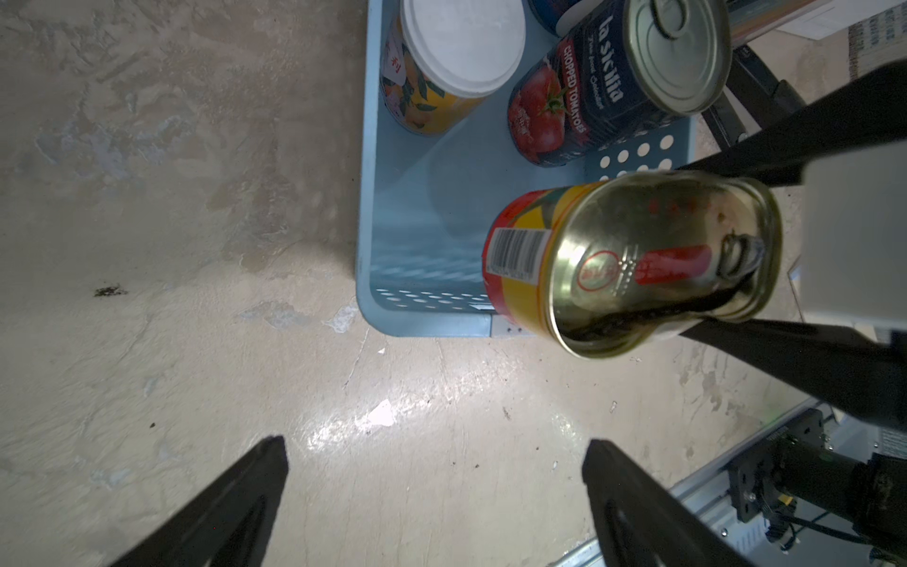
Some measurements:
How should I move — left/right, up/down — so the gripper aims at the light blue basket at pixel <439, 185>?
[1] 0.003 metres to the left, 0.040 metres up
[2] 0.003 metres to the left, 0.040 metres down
1
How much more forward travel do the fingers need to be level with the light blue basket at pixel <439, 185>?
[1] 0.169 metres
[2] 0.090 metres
1
